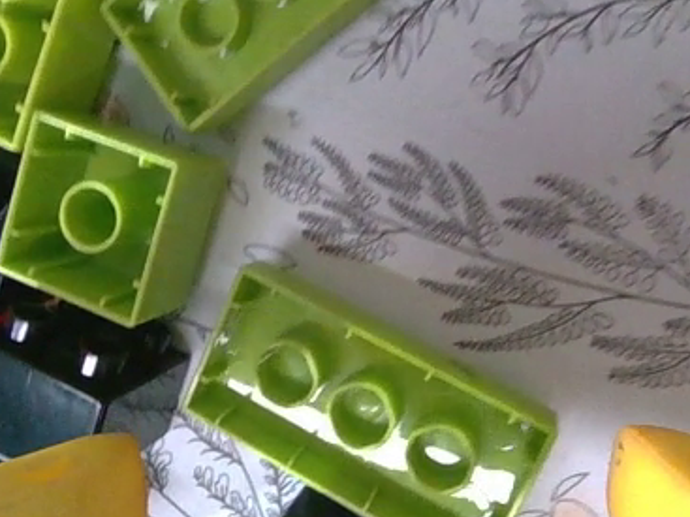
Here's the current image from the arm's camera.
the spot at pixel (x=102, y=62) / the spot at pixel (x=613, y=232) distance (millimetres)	106
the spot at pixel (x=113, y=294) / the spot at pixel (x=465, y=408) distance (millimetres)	68
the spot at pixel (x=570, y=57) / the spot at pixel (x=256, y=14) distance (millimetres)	59
